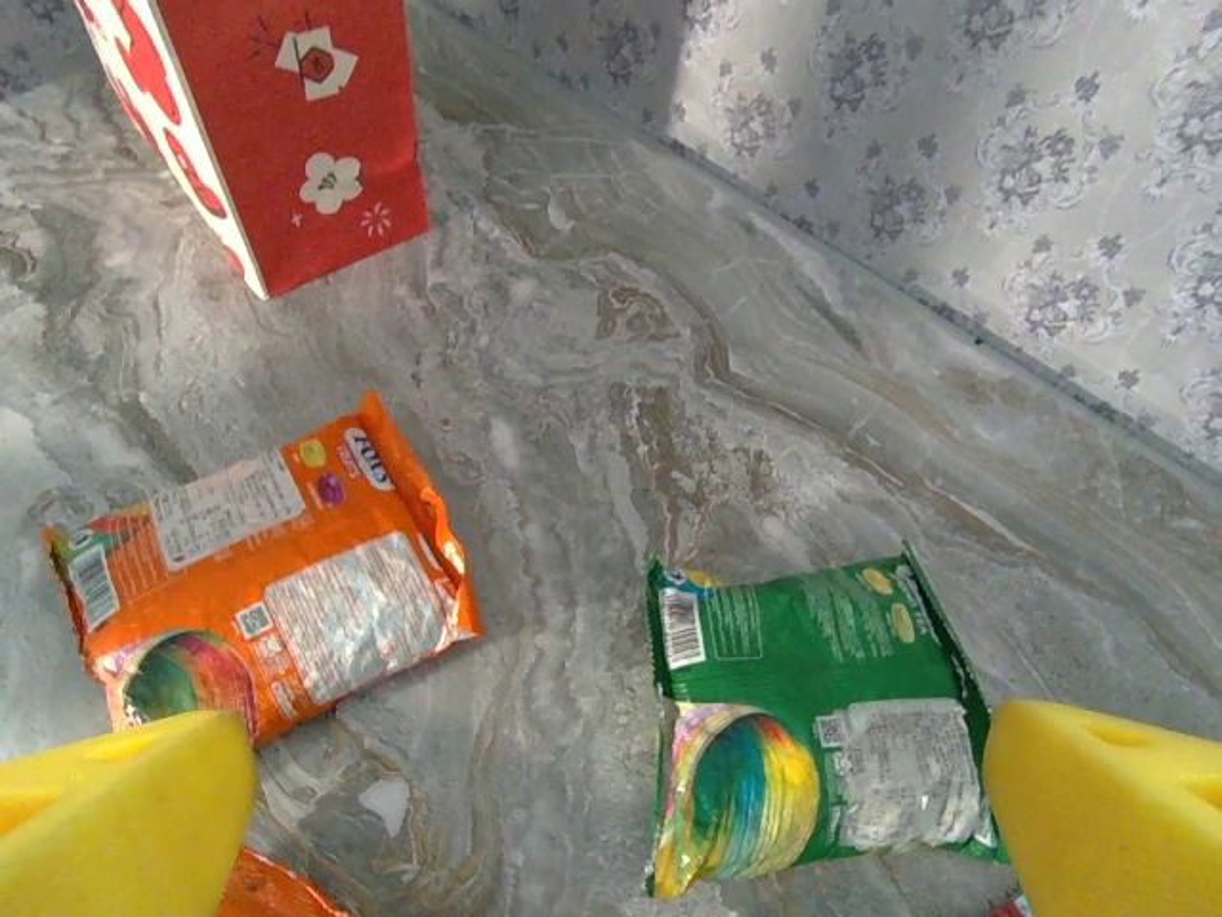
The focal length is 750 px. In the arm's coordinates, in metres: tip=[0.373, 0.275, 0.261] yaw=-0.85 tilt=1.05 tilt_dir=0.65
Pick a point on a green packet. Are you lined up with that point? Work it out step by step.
Green packet: pixel (812, 717)
Where the gripper would land if lowered straight down: (556, 897)
Error right in the picture: about 0.096 m
Error up in the picture: about 0.057 m
Picture right, in the arm's axes = (cos(yaw), sin(yaw)) = (cos(-0.85), sin(-0.85)) = (0.660, -0.751)
Picture up, in the arm's axes = (-sin(yaw), cos(yaw)) = (0.751, 0.660)
Move = error right * picture right + error up * picture up = 0.096 * (0.660, -0.751) + 0.057 * (0.751, 0.660) = (0.106, -0.034) m
New position = tip + move = (0.373, 0.275) + (0.106, -0.034) = (0.479, 0.241) m
Distance to move = sqrt(0.106^2 + (-0.034)^2) = 0.111 m
Lined up (within 0.02 m)? 0.111 >= 0.02, so no
